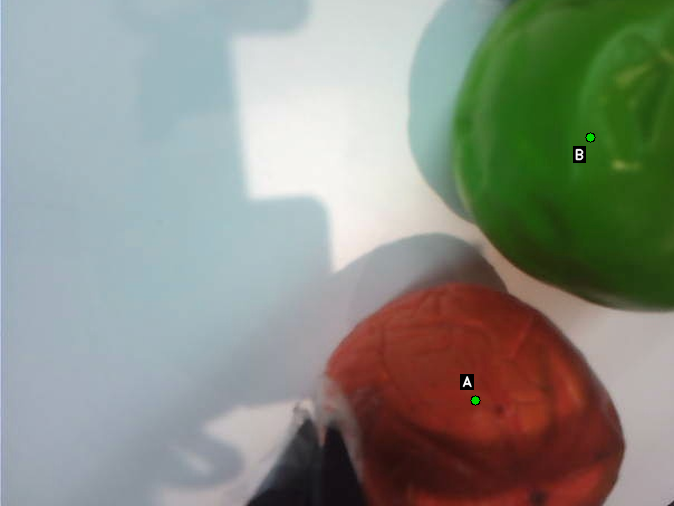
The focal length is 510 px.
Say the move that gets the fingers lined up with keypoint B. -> Right: 47 millimetres; up: 52 millimetres.
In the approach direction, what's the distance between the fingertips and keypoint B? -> 19 millimetres.
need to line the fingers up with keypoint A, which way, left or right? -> Right.
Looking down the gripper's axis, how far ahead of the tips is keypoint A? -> 14 millimetres.
